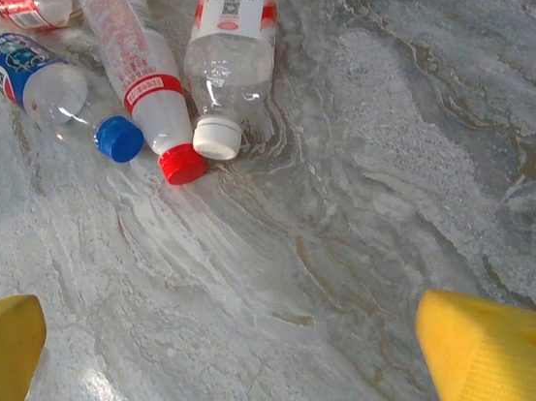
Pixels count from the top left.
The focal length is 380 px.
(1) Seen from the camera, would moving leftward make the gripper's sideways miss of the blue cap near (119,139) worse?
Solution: No.
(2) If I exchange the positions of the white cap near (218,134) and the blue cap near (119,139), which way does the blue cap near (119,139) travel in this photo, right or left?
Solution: Right.
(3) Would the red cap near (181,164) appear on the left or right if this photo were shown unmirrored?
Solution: Left.
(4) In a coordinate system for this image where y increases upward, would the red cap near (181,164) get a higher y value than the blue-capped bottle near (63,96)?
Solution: No.
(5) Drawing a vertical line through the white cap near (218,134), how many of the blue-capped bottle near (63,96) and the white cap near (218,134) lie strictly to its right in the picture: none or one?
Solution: None.
